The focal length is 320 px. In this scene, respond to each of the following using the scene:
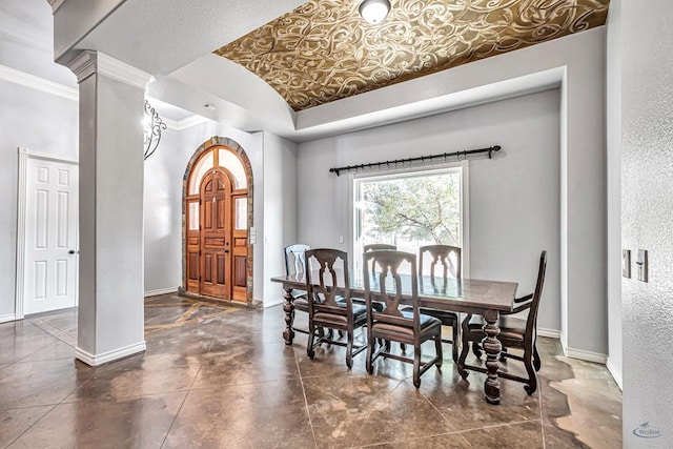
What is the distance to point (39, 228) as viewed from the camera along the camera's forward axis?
4395mm

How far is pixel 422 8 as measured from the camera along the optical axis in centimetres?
280

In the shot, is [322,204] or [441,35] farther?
[322,204]

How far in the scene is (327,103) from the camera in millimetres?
4465

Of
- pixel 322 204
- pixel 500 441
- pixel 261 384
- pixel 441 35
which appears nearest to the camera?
pixel 500 441

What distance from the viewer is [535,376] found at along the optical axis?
2.36m

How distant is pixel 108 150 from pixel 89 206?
1.69 feet

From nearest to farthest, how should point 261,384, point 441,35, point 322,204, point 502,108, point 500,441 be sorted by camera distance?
point 500,441 < point 261,384 < point 441,35 < point 502,108 < point 322,204

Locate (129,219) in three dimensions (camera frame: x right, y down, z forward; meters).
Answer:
(-1.92, -0.05, 2.98)

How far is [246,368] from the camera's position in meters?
2.74

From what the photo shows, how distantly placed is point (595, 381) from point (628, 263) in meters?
1.90

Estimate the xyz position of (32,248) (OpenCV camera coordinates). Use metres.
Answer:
(-4.10, 0.33, 4.33)

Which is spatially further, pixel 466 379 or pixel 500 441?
pixel 466 379

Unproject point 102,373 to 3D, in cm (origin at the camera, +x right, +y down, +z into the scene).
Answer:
(-191, 122, 262)

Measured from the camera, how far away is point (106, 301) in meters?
2.81

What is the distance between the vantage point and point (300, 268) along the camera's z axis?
13.0 feet

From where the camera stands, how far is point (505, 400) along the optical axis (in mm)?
2223

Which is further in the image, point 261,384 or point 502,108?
point 502,108

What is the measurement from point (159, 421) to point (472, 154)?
3.89 meters

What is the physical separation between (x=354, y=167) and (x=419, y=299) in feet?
9.04

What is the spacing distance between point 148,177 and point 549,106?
5955 mm

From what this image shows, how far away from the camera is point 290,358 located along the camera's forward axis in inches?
116

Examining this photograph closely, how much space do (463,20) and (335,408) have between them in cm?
335
